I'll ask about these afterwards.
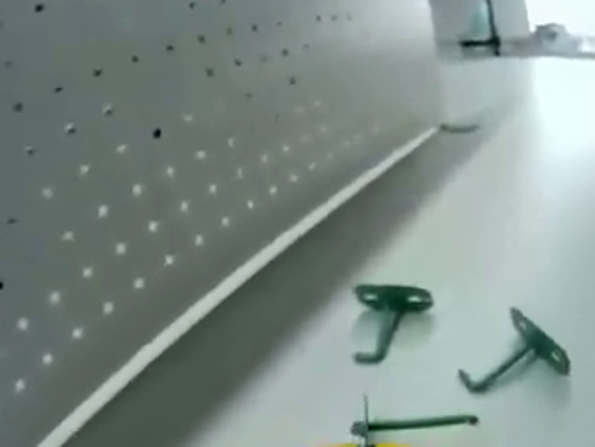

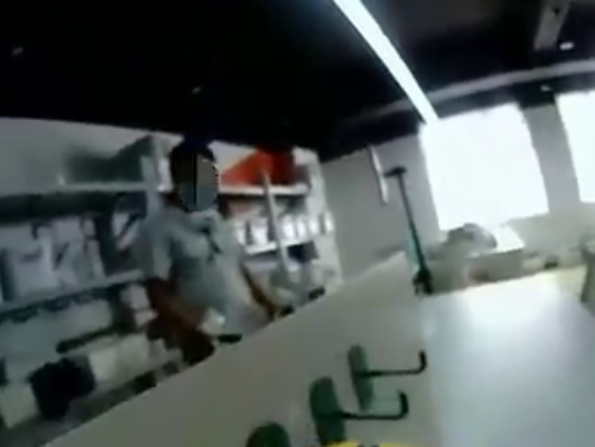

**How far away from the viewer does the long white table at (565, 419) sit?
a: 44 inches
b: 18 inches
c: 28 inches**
b

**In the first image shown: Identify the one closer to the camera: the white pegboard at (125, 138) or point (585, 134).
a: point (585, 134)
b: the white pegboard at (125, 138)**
b

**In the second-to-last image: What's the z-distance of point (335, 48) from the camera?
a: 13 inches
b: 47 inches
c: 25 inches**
a

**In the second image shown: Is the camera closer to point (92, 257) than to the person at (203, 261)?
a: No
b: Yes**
a

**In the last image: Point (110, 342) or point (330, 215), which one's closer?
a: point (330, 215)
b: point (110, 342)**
b

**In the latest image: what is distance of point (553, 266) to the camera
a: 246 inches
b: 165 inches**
b

